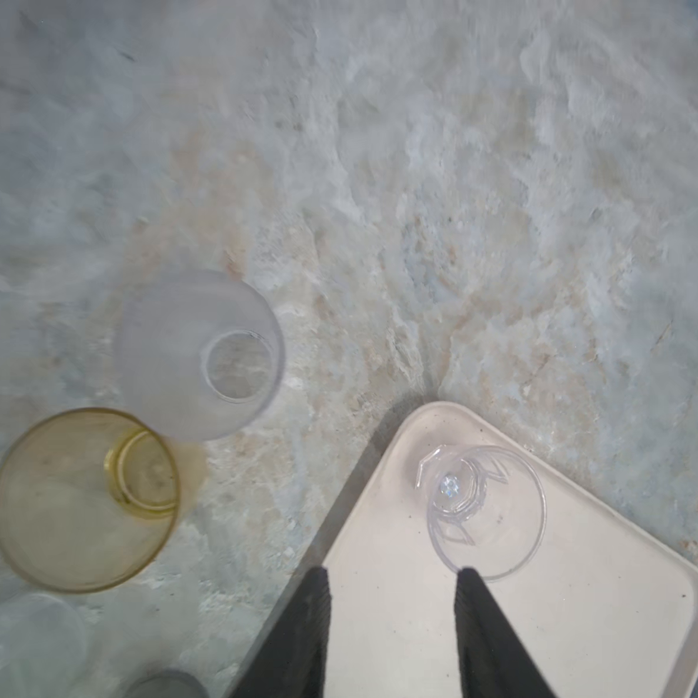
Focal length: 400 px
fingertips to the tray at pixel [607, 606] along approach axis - 11.3 cm.
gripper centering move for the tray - Right: 14.8 cm, down: 18.4 cm.
